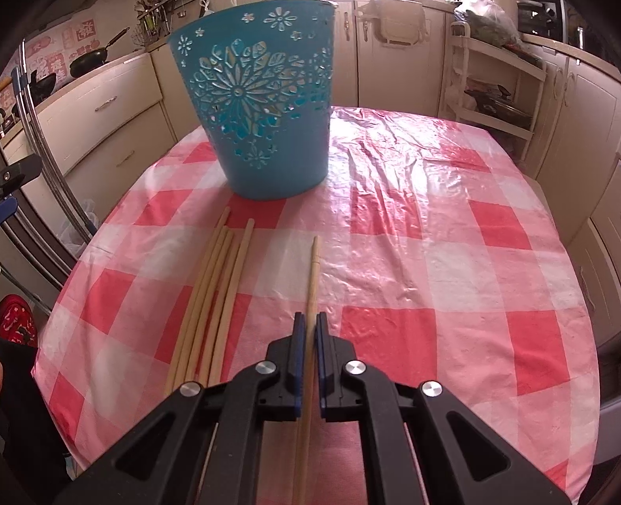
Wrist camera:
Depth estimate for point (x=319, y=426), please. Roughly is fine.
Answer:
about 9 centimeters
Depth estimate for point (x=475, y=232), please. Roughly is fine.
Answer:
about 16 centimeters
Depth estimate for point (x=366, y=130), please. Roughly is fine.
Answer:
about 28 centimeters
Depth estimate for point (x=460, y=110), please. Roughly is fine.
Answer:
about 63 centimeters
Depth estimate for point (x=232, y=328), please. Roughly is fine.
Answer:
about 13 centimeters
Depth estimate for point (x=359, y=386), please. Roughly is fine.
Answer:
about 7 centimeters
